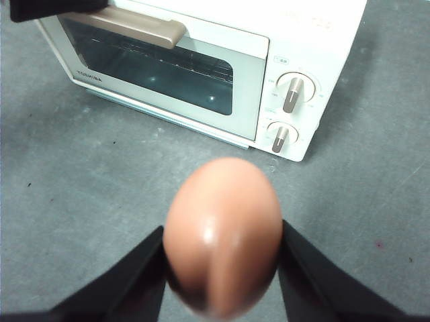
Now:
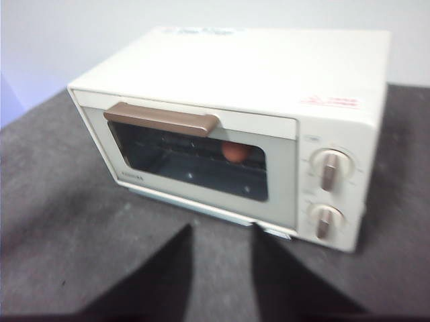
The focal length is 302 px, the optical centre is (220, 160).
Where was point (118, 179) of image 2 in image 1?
[74, 78]
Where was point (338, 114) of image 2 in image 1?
[311, 37]
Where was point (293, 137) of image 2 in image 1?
[263, 57]
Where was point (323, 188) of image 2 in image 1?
[284, 109]
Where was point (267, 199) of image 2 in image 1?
[230, 113]
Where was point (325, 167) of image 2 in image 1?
[289, 91]
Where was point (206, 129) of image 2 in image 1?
[172, 41]
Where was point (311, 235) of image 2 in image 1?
[267, 147]
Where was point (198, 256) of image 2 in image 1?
[162, 162]
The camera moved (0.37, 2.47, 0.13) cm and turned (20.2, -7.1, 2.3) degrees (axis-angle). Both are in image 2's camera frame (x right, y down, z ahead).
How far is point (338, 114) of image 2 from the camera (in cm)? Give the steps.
In image 1: (311, 37)
Lens distortion: small
With the camera's turn undone = (311, 37) rotated by (-20.2, 7.1, -2.3) degrees = (342, 143)
Shift in y = 143 - 114 = 29 px
Pixels from centre = 143 - 160 = -17 px
Depth = (focal length × move down - pixels from centre × move ahead) / shift = (302 × 2.47 - (-17) × 0.13) / 29 = (745.94 - (-2.21)) / 29 = 748.15 / 29 = 25.8 cm
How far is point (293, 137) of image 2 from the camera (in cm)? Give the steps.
In image 1: (263, 57)
Lens distortion: small
With the camera's turn undone = (263, 57) rotated by (-20.2, 7.1, -2.3) degrees = (297, 164)
Shift in y = 164 - 137 = 27 px
Pixels from centre = 164 - 160 = 4 px
Depth = (focal length × move down - pixels from centre × move ahead) / shift = (302 × 2.47 - 4 × 0.13) / 27 = (745.94 - 0.52) / 27 = 745.42 / 27 = 27.6 cm
